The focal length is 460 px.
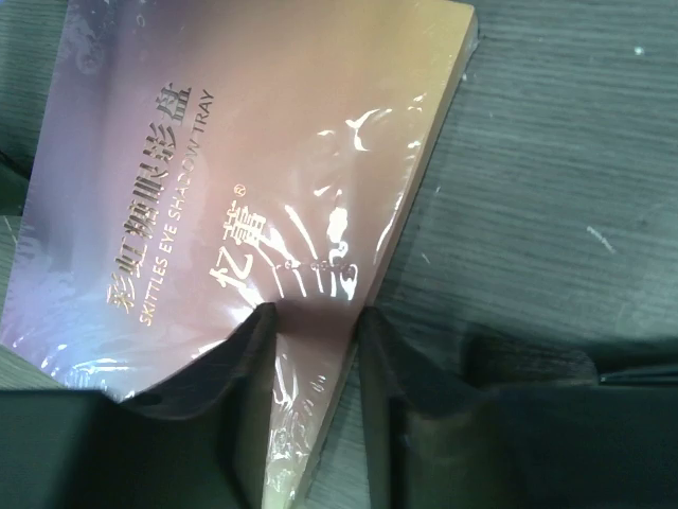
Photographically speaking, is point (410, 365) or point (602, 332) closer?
point (410, 365)

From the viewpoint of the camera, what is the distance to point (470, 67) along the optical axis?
0.139 m

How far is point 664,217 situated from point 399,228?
71mm

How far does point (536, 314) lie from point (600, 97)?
2.49 inches

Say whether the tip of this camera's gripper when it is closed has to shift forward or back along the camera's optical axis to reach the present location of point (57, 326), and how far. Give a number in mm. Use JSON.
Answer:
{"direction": "forward", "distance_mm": 31}

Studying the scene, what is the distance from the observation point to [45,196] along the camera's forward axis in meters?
0.182

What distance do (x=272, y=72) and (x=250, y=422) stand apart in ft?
0.355

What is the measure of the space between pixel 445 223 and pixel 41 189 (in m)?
0.160

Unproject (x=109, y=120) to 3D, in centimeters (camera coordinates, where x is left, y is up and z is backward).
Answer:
(8.6, 5.0, -16.9)

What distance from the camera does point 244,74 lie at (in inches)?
5.85

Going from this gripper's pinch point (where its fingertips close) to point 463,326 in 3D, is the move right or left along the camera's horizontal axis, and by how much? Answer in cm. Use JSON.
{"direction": "right", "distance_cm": 4.6}

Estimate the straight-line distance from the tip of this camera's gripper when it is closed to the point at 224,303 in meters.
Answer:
0.031

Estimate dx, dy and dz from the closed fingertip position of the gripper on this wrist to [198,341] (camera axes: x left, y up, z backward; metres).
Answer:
(0.041, -0.010, -0.009)

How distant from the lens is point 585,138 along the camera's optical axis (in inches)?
5.12

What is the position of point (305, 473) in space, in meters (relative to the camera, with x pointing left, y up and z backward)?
(0.011, -0.073, -0.150)

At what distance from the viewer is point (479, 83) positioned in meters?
0.138

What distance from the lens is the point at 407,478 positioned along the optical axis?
61mm

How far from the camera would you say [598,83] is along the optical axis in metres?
0.128

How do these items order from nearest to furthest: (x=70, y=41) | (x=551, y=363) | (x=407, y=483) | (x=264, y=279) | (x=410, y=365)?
1. (x=407, y=483)
2. (x=410, y=365)
3. (x=551, y=363)
4. (x=264, y=279)
5. (x=70, y=41)

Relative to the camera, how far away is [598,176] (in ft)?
0.425

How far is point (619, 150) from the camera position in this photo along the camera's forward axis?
128 millimetres

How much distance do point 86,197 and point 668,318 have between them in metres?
0.197

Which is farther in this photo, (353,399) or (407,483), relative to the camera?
(353,399)

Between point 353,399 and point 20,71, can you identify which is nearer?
point 353,399

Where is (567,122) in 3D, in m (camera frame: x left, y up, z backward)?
(-0.064, 0.037, -0.131)

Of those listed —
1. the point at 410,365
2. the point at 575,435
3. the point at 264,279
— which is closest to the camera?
the point at 575,435

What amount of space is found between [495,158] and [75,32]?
0.166 m
